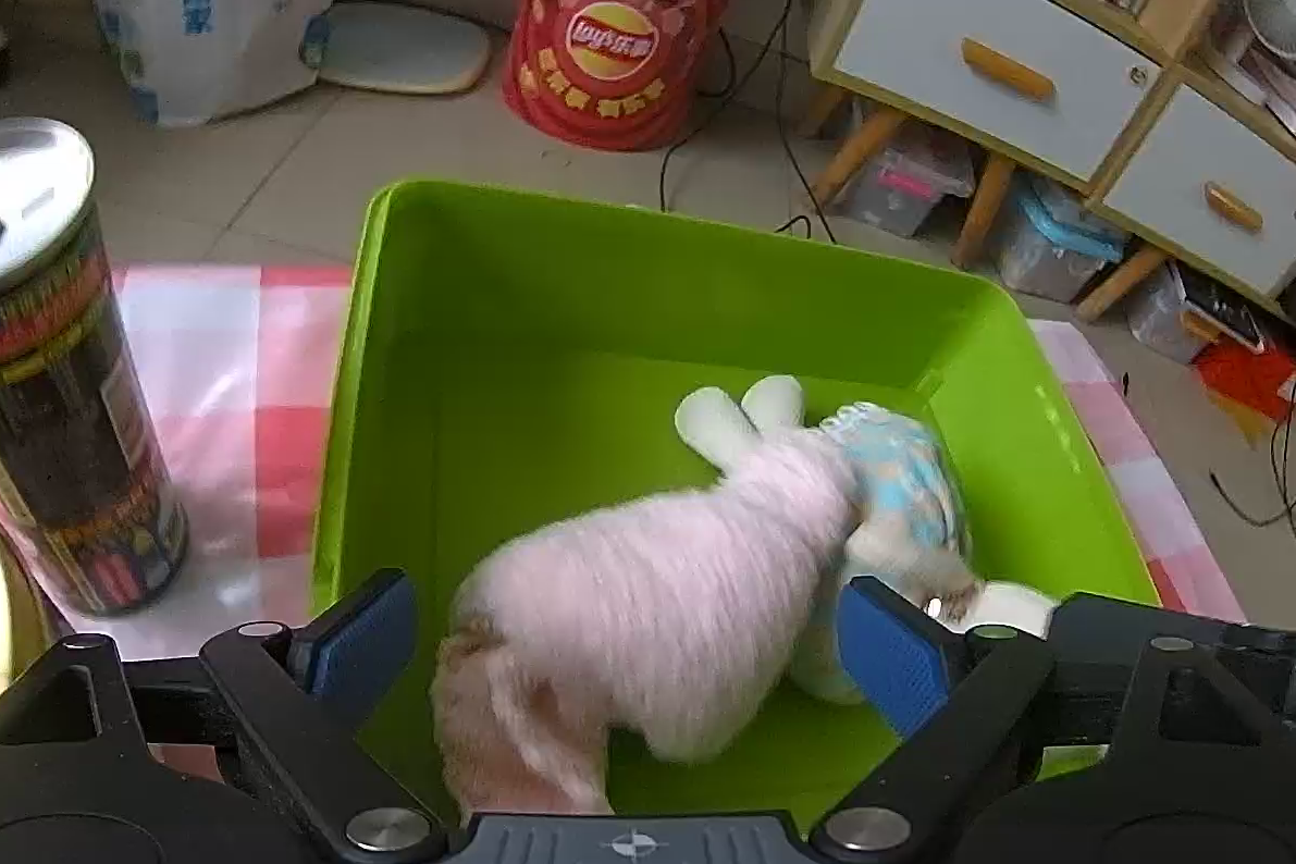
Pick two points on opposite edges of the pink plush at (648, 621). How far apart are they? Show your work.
Real size ≈ 6.9 cm
Endpoints: (567, 519), (738, 734)
Size in the image = √((738 - 567)² + (734 - 519)²) = 275 px
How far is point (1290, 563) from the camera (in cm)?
86.3
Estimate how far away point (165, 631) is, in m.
0.195
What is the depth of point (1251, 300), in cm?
97.4
